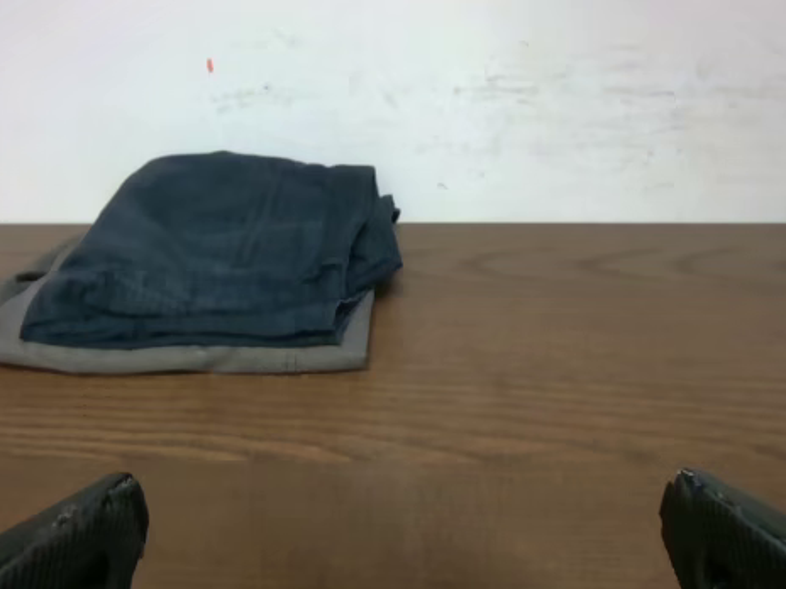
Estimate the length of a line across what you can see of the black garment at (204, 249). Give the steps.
Real span ≈ 24.7 cm
Edge pixels: (74, 251), (398, 248)
Apparent span = √((398 - 74)² + (251 - 248)²) = 324 px
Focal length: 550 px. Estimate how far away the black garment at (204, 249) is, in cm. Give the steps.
Depth = focal length × real span / apparent span = 550 × 24.7 / 324 = 41.9 cm
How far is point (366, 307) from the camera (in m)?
0.415
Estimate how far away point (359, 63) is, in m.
0.526
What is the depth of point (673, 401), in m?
0.363
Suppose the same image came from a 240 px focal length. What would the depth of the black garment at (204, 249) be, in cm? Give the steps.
Depth = focal length × real span / apparent span = 240 × 24.7 / 324 = 18.3 cm
